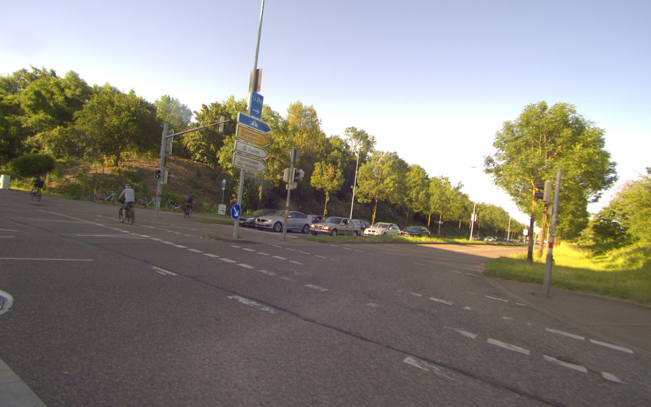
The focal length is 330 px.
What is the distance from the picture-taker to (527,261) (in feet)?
56.6

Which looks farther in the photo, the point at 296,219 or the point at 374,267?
the point at 296,219

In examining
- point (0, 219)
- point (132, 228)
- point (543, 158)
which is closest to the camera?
point (0, 219)

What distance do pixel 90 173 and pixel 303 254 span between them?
32750 millimetres

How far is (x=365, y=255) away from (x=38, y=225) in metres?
11.3

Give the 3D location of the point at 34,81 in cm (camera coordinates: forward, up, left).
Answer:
(4694, 1765, 4111)

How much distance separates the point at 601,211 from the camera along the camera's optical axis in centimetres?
6141

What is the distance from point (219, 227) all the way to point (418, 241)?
15661 mm

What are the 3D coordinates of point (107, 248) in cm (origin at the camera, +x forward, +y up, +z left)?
(796, -81, 522)

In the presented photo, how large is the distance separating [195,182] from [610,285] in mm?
37022

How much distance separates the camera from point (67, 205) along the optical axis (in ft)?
71.7

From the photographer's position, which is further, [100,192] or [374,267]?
[100,192]

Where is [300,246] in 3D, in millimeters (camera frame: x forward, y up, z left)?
(14041, -1372, 1116)

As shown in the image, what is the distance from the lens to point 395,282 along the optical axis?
876 centimetres

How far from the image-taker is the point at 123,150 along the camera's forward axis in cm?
3498

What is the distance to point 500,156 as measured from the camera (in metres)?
19.0

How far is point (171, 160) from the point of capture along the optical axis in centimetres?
4161

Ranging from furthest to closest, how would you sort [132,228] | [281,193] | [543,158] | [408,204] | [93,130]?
[408,204] > [281,193] > [93,130] > [543,158] > [132,228]

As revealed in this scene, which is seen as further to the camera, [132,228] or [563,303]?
[132,228]

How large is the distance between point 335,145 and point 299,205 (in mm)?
31523

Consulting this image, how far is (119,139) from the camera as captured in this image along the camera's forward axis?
34.1 metres

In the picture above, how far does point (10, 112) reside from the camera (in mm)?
42604

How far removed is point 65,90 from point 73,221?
4095 cm
